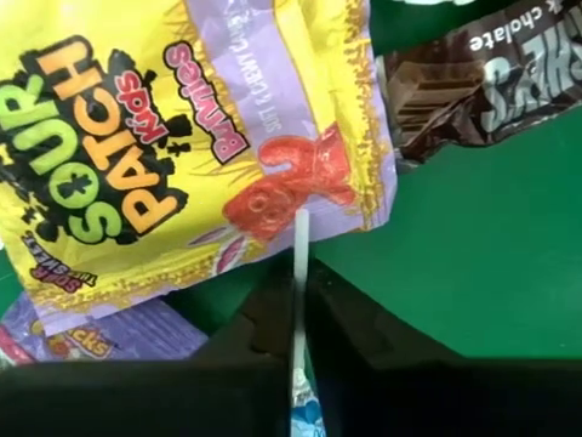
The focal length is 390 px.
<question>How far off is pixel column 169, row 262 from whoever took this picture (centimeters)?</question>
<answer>approx. 8.6 cm</answer>
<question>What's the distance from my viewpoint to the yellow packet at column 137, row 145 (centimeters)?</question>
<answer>approx. 7.4 cm</answer>
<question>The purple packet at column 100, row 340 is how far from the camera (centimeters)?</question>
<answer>approx. 9.2 cm</answer>
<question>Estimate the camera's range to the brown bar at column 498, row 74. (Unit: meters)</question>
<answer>approx. 0.079 m</answer>
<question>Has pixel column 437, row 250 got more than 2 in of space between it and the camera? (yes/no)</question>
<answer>yes</answer>
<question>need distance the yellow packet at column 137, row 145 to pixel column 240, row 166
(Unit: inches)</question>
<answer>approx. 0.8 in</answer>
